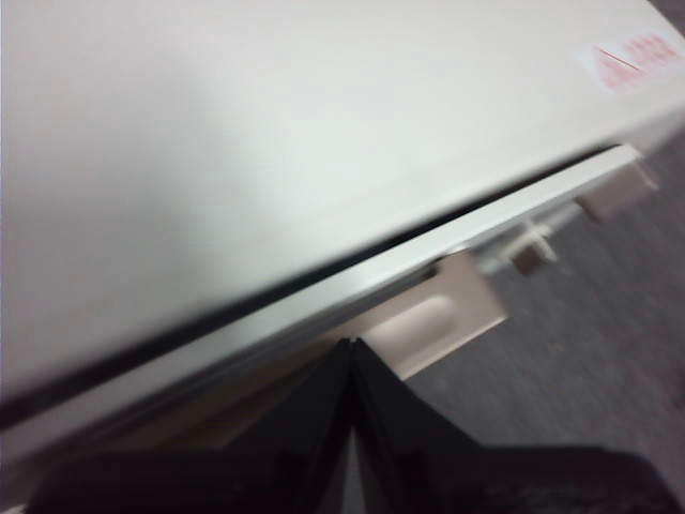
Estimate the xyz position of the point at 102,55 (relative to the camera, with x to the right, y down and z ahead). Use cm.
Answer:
(-7.1, -5.8, 14.0)

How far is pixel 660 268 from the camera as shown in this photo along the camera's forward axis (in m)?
0.411

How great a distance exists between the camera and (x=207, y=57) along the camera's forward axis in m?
0.147

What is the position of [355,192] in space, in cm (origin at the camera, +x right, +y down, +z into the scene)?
(0.1, -1.9, 13.7)

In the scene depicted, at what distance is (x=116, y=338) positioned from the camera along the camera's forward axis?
111mm

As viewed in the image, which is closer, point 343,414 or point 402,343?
point 343,414

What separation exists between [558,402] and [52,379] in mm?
325

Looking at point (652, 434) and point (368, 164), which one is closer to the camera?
point (368, 164)

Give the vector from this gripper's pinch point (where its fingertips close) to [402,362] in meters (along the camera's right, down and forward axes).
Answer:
(0.013, -0.001, 0.010)

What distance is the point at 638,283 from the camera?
40.0 centimetres

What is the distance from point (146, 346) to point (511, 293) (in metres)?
0.310

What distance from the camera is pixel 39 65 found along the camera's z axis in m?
0.134

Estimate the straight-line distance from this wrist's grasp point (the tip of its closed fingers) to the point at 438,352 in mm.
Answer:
27

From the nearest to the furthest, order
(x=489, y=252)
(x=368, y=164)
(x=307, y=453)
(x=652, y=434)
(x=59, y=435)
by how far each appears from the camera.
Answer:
(x=307, y=453), (x=59, y=435), (x=368, y=164), (x=489, y=252), (x=652, y=434)

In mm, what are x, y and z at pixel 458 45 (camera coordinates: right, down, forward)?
(38, -74, 170)

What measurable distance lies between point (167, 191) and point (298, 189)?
34 millimetres

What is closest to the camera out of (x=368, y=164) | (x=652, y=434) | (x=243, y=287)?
(x=243, y=287)

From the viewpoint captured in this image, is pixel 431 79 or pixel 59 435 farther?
pixel 431 79

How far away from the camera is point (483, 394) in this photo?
13.14 inches

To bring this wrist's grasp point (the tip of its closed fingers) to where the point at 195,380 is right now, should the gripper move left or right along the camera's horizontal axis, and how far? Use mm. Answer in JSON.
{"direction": "left", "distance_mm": 36}

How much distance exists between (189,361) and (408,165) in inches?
3.23

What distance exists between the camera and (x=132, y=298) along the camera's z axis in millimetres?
114

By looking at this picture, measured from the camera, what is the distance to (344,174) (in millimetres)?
139

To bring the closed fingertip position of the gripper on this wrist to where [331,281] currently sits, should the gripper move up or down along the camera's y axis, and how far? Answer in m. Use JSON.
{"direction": "up", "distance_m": 0.024}

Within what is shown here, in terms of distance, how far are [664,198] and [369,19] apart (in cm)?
39.6

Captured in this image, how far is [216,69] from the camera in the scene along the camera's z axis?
0.477ft
